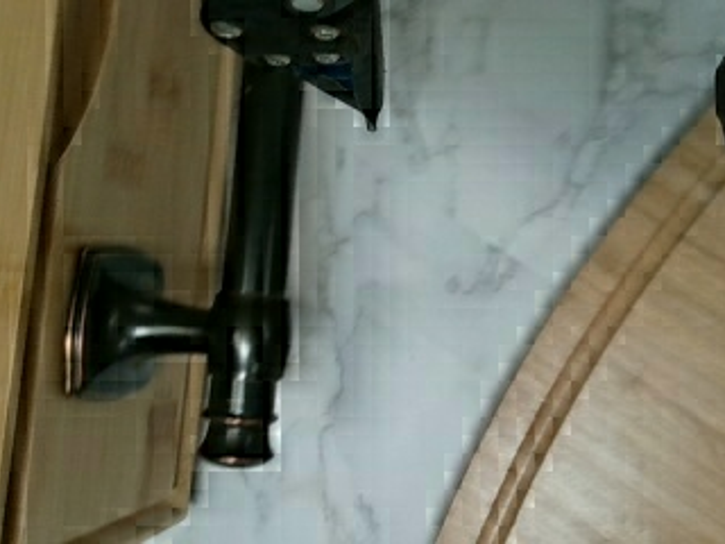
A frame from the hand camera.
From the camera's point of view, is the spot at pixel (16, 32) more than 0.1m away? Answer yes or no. Yes.
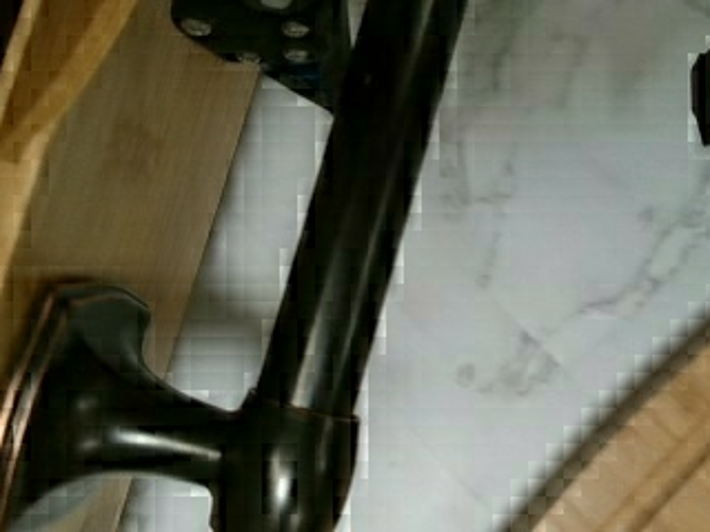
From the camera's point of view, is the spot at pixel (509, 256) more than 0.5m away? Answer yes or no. No.
